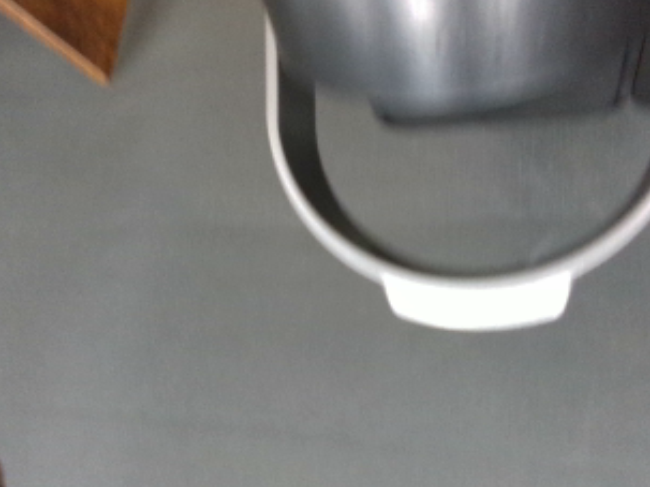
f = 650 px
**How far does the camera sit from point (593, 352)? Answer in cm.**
36.8 centimeters

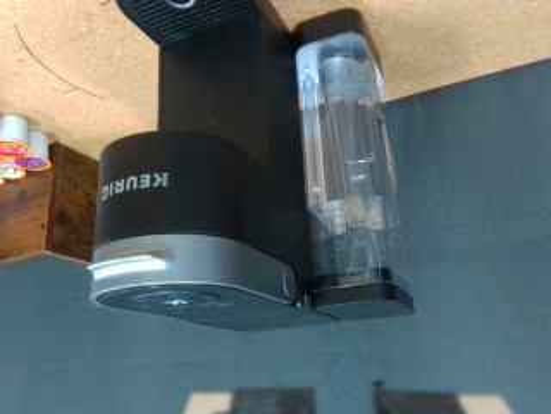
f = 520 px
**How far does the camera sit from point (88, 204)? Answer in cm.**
83.0 centimeters

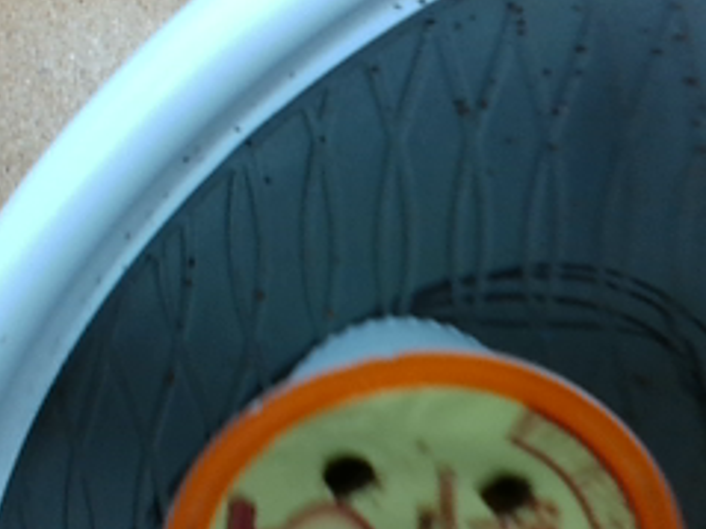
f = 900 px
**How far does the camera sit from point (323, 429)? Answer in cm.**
8.3 centimeters

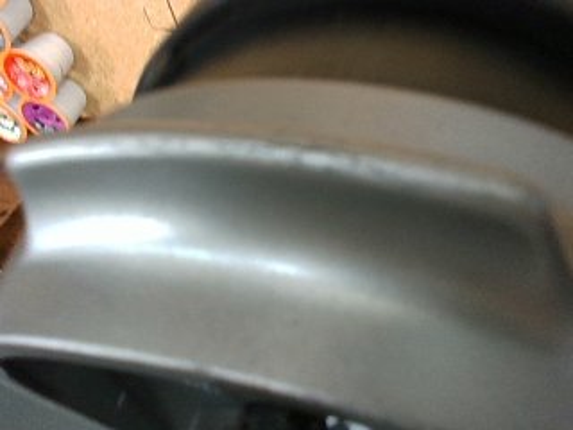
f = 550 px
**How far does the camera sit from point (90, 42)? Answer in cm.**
47.5 centimeters

